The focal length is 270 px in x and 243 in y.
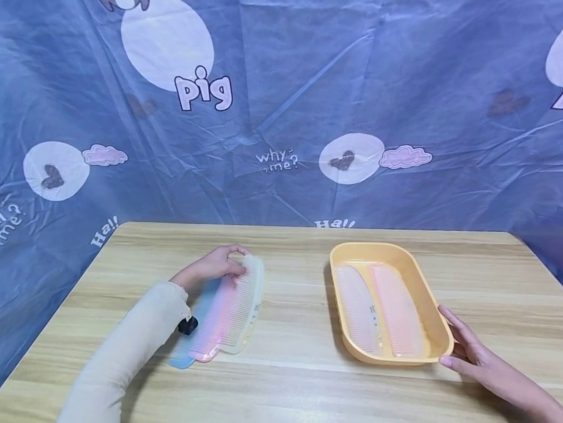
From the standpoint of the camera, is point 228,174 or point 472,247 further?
point 472,247

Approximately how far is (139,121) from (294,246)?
442 millimetres

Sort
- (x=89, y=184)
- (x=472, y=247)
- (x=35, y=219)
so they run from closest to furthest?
(x=35, y=219), (x=89, y=184), (x=472, y=247)

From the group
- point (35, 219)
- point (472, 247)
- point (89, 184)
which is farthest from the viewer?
point (472, 247)

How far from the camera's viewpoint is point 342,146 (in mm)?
534

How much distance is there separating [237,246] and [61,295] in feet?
1.280

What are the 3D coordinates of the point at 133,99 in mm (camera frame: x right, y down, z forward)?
(-262, -220, 460)

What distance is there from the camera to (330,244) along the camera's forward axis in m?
0.669

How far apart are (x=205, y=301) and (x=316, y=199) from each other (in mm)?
346

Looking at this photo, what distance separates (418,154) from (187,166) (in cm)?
46.8

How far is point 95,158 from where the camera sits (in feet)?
1.789

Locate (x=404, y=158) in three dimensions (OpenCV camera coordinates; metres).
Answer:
(0.240, -0.116, 0.559)

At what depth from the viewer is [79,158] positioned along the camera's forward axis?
534 mm

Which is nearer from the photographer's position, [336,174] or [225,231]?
[336,174]

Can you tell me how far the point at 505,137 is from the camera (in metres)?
0.519

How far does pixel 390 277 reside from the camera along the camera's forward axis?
572 millimetres

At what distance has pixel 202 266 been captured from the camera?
0.493 meters

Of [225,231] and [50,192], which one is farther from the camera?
[225,231]

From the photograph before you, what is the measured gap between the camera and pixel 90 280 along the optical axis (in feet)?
1.856

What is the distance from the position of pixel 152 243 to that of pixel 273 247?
297mm

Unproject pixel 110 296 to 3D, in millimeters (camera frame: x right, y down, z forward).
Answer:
(-356, 198, 537)

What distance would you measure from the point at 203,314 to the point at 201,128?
0.395 metres

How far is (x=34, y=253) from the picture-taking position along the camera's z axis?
1.566ft
